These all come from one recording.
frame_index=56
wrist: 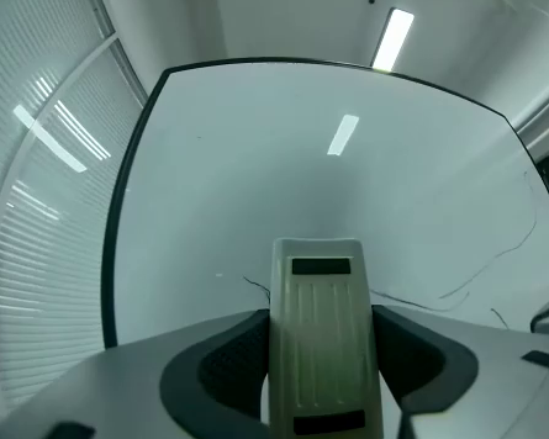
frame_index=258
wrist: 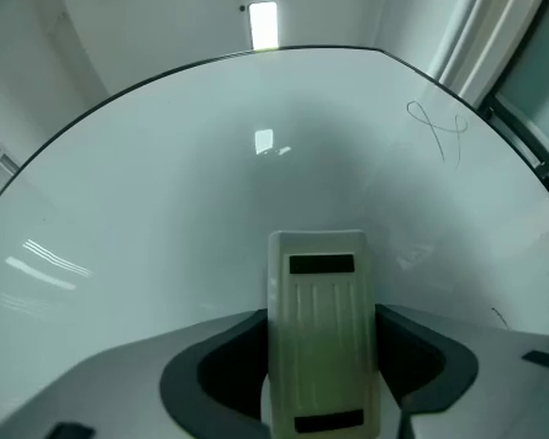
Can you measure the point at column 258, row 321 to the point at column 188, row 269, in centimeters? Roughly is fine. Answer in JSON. {"estimate_cm": 7}
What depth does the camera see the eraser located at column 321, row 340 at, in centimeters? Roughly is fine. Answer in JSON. {"estimate_cm": 7}
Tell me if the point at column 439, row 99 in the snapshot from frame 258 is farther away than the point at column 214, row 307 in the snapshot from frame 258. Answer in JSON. {"estimate": true}
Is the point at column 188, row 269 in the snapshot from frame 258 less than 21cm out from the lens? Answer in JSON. {"estimate": true}
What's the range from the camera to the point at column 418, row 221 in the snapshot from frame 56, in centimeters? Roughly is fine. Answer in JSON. {"estimate_cm": 20}
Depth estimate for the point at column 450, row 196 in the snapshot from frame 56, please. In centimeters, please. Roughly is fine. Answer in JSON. {"estimate_cm": 21}
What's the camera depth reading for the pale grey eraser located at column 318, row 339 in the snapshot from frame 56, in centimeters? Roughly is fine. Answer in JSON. {"estimate_cm": 7}
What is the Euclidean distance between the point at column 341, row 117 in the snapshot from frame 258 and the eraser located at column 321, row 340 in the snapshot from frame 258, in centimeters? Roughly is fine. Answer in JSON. {"estimate_cm": 24}
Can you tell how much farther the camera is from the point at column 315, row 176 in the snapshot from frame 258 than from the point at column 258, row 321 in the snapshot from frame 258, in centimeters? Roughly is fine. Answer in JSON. {"estimate_cm": 8}
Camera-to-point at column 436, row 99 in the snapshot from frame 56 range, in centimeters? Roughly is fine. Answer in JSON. {"estimate_cm": 32}
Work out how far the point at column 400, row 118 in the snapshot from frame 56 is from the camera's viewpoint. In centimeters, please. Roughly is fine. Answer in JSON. {"estimate_cm": 27}
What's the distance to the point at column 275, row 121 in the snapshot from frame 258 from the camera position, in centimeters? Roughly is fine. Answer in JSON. {"estimate_cm": 21}
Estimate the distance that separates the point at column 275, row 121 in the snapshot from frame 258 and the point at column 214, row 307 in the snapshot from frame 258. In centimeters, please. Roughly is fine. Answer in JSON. {"estimate_cm": 20}
